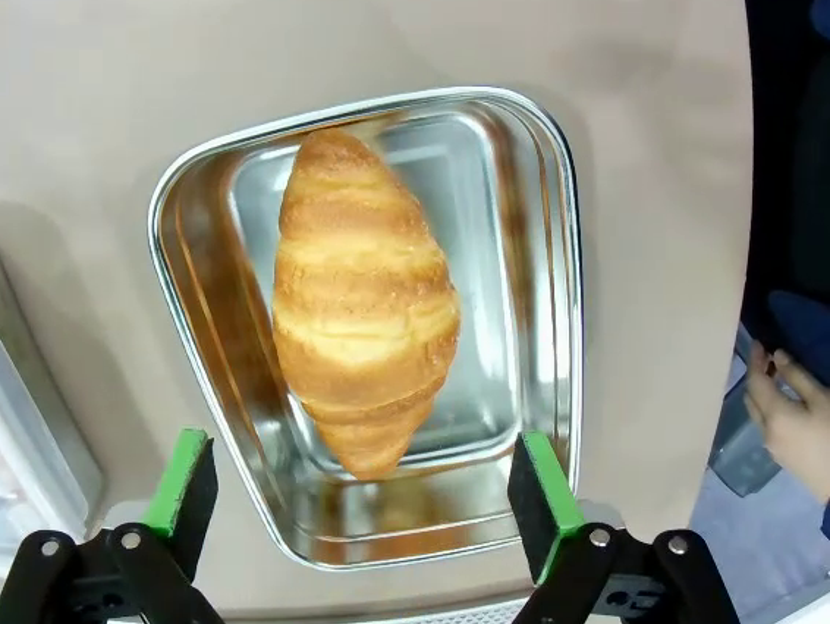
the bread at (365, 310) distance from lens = 16.9 centimetres
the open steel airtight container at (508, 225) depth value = 19.7 centimetres
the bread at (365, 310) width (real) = 6.6 centimetres
